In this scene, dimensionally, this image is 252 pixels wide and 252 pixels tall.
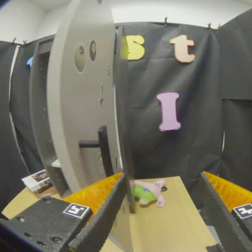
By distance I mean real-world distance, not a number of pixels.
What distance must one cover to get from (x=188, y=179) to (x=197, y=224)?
0.738m

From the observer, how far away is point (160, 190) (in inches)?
31.05

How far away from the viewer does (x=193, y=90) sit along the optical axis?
3.244 ft

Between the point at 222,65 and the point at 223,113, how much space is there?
456 millimetres

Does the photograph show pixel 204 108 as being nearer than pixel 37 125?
No

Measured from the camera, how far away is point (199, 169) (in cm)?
110.9

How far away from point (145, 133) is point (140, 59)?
64.7cm

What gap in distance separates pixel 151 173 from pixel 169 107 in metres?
0.643

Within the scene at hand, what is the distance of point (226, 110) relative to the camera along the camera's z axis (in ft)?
3.002

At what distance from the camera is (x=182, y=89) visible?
3.260 feet

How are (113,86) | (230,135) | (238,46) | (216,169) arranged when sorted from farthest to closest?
(216,169) > (230,135) > (238,46) > (113,86)

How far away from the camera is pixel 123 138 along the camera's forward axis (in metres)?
0.528

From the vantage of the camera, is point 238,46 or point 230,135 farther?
point 230,135

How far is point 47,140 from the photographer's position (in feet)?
2.059

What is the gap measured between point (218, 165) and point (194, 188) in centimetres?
35.2

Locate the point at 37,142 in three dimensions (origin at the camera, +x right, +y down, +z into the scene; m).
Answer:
(-0.396, 0.081, 0.554)

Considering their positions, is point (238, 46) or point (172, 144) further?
point (172, 144)

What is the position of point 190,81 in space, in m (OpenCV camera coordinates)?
(0.470, -0.384, 0.973)

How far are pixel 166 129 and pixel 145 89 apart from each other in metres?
0.372

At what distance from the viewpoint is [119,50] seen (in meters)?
0.454

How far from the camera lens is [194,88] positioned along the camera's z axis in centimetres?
98.4

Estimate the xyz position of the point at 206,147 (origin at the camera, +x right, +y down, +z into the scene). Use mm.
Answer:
(641, 210, 1049)

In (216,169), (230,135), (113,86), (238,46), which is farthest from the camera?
(216,169)
